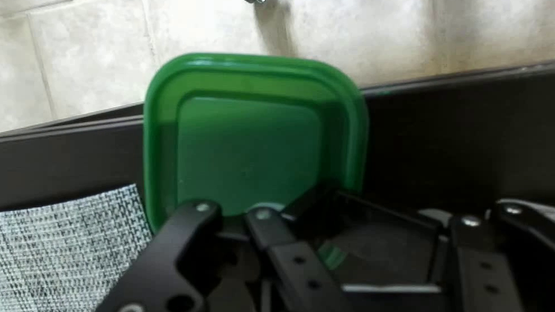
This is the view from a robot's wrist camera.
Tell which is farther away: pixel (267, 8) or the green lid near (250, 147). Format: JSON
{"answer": "pixel (267, 8)"}
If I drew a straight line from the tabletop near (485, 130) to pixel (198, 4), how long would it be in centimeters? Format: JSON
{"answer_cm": 83.7}
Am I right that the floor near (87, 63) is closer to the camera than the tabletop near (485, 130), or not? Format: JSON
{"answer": false}
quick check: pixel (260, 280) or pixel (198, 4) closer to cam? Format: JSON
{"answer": "pixel (260, 280)"}
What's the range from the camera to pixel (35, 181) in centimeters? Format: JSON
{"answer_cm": 18.4}
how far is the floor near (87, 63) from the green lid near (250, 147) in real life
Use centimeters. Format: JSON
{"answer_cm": 95.4}
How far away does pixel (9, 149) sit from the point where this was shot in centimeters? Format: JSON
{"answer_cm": 18.2}
